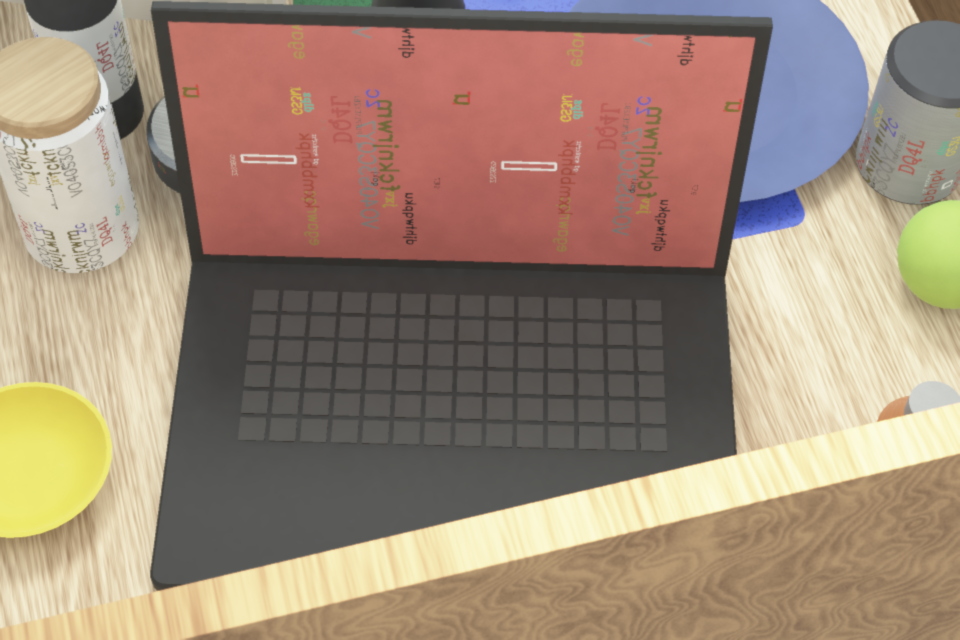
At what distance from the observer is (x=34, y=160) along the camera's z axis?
1054 mm

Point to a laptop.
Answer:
(442,264)

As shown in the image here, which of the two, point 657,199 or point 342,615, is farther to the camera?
point 657,199

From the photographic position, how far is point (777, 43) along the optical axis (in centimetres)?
127.2

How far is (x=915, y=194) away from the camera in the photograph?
1188mm

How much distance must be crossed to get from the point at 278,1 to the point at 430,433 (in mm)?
370

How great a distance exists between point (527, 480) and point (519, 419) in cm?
4.2

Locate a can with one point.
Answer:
(915,117)

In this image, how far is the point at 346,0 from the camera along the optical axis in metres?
1.241

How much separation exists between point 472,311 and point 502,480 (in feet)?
0.404

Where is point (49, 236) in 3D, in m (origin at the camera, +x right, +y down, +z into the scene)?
(-0.274, -0.053, 1.120)

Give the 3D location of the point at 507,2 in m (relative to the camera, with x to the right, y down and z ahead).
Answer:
(0.020, -0.234, 1.297)

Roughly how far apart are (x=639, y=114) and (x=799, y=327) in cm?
19.9

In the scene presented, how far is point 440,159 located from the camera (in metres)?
1.075

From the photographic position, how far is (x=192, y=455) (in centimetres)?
107.4

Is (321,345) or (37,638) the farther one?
(321,345)

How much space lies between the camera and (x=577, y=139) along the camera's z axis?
105.9 cm

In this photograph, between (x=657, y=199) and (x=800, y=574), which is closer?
(x=800, y=574)

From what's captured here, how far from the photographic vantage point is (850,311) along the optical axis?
1153mm
